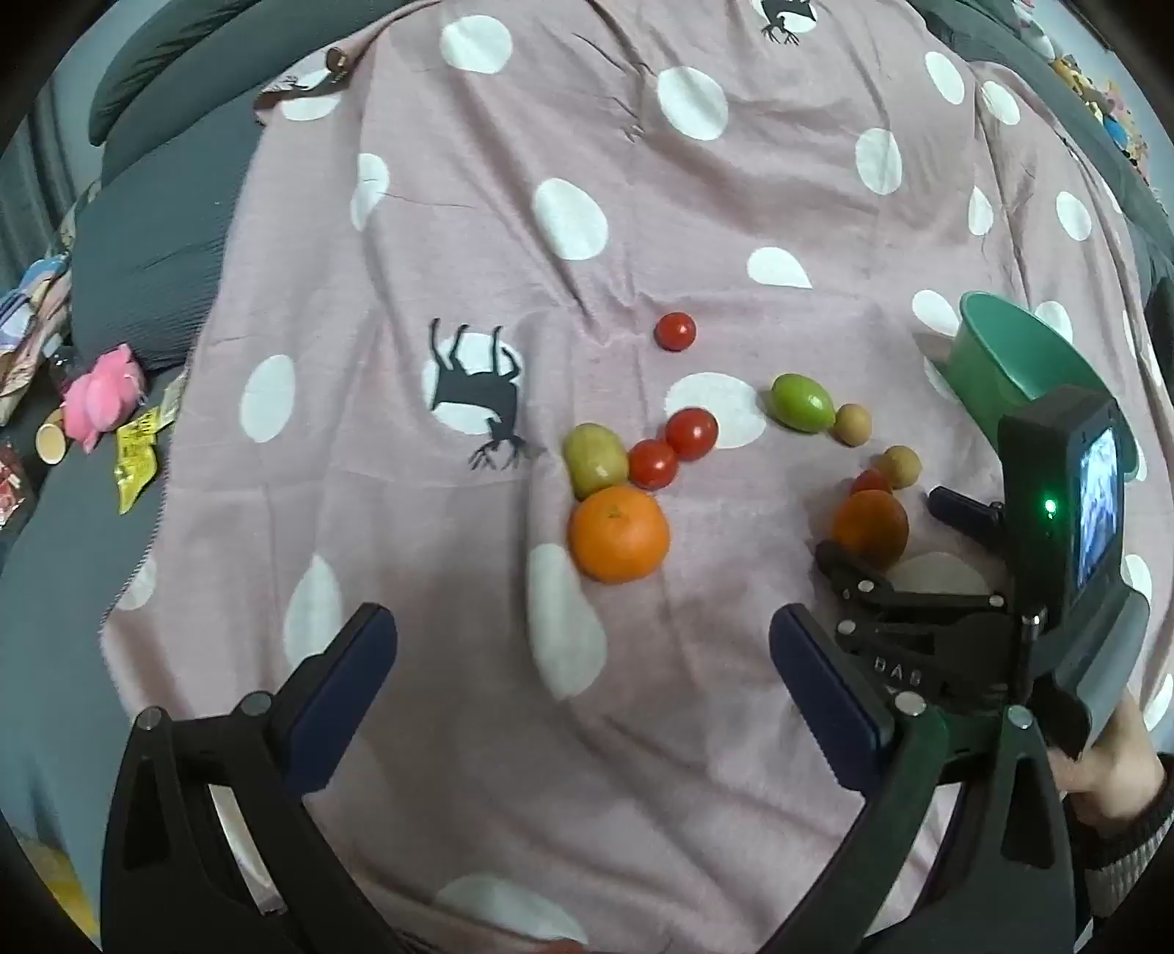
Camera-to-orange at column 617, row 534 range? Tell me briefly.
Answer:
Somewhere near 19.4 centimetres.
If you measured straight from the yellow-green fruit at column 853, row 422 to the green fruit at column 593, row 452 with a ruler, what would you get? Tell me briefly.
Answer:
Roughly 16.7 centimetres in a straight line.
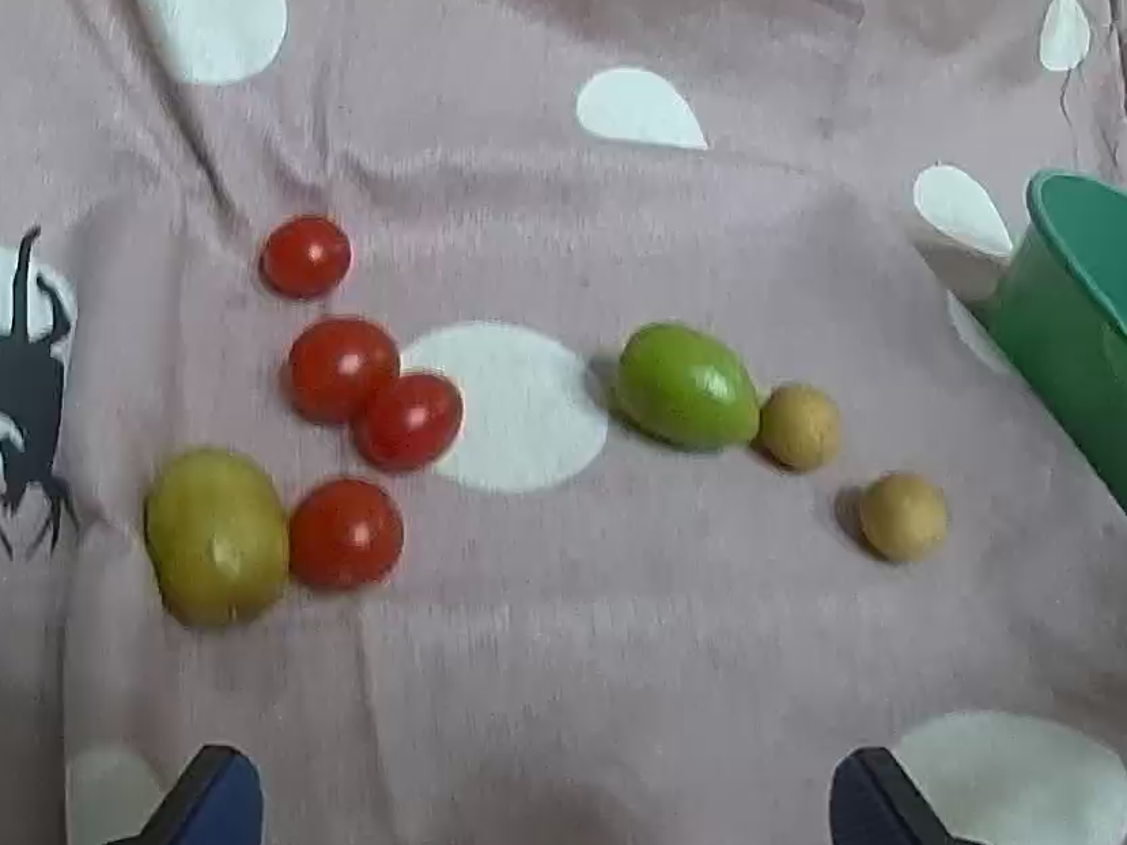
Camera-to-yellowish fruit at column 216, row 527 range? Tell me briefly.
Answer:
Somewhere near 17.0 centimetres.
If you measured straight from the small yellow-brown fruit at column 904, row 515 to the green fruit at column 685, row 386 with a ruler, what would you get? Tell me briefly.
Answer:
Roughly 7.4 centimetres in a straight line.
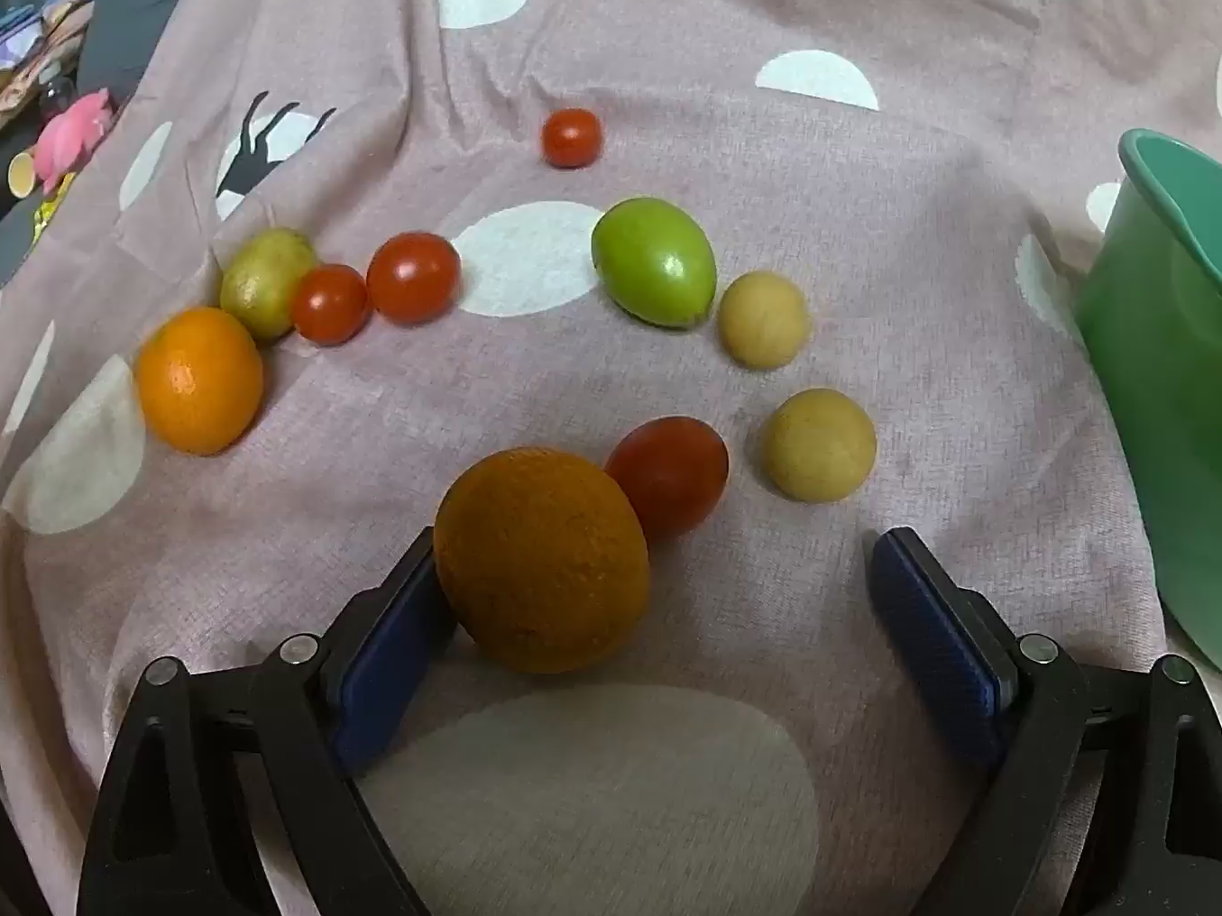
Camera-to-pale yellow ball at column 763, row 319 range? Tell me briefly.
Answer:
Somewhere near 14.5 centimetres.
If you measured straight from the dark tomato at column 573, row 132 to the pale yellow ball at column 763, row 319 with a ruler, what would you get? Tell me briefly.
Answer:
Roughly 14.0 centimetres in a straight line.
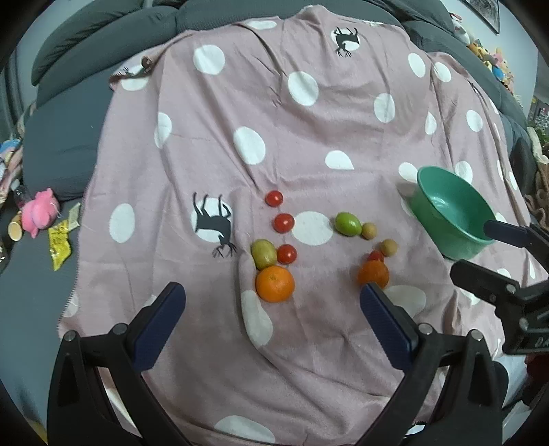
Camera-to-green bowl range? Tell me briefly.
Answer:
Somewhere near 35.8 centimetres.
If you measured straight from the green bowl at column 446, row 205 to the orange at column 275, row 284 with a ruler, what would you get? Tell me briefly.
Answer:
Roughly 42.3 centimetres in a straight line.
